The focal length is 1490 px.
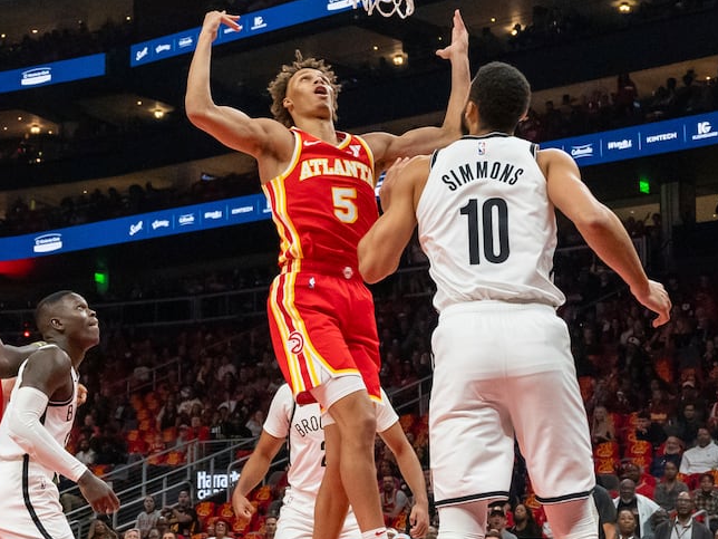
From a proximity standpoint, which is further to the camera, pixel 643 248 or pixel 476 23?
pixel 476 23

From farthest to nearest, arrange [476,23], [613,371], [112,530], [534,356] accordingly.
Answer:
[476,23], [613,371], [112,530], [534,356]

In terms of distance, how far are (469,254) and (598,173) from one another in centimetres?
1854

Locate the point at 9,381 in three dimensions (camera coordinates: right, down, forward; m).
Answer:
(-1.39, 0.44, 5.87)

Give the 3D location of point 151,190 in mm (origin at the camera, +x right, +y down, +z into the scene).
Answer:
(-3877, -1473, 27635)

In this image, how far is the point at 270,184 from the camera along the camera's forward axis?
20.1ft

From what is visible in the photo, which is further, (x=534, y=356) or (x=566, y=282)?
(x=566, y=282)

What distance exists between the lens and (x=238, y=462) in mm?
20710

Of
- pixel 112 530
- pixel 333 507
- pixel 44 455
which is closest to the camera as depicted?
pixel 44 455

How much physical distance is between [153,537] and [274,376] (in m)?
9.24

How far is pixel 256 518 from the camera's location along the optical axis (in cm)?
1812

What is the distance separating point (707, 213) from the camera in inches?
1030

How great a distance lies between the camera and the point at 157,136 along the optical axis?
2762cm

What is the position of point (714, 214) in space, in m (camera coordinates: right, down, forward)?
(6.08, -0.93, 25.66)

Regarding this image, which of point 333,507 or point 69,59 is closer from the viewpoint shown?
point 333,507

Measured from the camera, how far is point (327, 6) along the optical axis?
82.3 feet

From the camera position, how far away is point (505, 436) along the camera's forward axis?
450 cm

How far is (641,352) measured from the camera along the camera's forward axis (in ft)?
65.8

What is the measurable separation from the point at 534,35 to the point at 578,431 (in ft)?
63.0

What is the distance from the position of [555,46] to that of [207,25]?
56.8ft

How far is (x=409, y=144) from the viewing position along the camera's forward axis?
639 centimetres

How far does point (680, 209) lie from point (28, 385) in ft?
63.1

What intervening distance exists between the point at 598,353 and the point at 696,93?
398cm
